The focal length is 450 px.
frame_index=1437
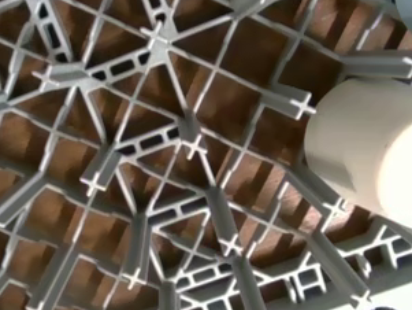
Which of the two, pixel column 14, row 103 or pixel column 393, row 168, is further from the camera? pixel column 14, row 103
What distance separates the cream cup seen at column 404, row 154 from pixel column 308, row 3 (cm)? 12.0 cm
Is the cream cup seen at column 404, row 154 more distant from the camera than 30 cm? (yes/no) no
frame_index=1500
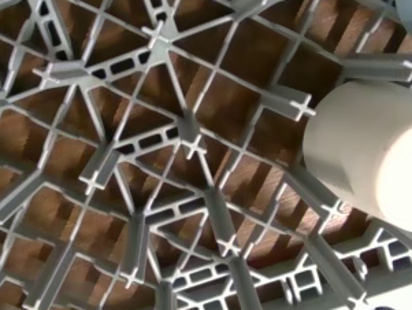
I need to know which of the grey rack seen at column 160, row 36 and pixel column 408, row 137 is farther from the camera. the grey rack seen at column 160, row 36
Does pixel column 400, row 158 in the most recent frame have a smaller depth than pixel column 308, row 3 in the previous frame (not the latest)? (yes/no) yes
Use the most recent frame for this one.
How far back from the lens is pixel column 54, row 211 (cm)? 30.3 cm
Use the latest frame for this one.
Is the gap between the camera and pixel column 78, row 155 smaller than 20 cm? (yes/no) no
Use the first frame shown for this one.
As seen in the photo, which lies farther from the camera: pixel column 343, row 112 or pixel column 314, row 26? pixel column 314, row 26
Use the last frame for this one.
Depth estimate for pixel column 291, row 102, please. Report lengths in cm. 21.9 cm
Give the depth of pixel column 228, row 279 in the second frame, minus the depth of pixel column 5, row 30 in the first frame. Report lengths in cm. 4.4 cm
